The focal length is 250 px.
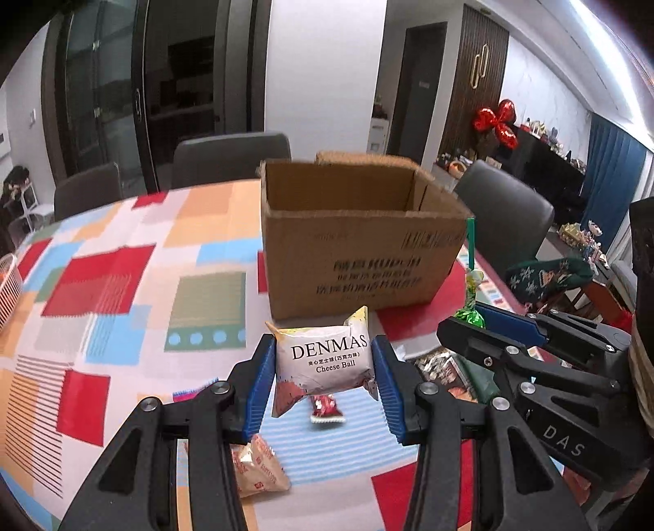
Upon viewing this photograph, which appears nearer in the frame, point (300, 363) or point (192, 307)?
point (300, 363)

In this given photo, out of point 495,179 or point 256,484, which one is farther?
point 495,179

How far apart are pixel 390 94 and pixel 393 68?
432 mm

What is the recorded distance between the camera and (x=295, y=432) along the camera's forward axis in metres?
0.21

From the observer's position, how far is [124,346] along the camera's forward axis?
0.797 feet

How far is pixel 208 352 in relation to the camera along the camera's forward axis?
26.1 cm

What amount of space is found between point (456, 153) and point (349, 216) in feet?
8.50

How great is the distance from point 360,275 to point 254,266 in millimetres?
180

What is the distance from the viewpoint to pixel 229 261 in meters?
0.38

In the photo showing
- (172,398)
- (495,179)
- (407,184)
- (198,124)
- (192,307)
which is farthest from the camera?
(198,124)

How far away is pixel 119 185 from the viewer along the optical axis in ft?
1.76

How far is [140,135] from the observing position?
1.01 m

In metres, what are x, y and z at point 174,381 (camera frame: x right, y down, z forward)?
(-0.167, 0.115, 0.227)

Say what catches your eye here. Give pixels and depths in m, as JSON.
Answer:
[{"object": "cardboard box", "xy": [352, 261], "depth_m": 0.252}]

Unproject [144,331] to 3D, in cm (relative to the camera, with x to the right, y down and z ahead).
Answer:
(-23.8, 7.0, 26.5)

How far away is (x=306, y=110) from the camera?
1.11 m

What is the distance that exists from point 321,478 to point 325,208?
340mm

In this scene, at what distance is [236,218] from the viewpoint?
470 mm
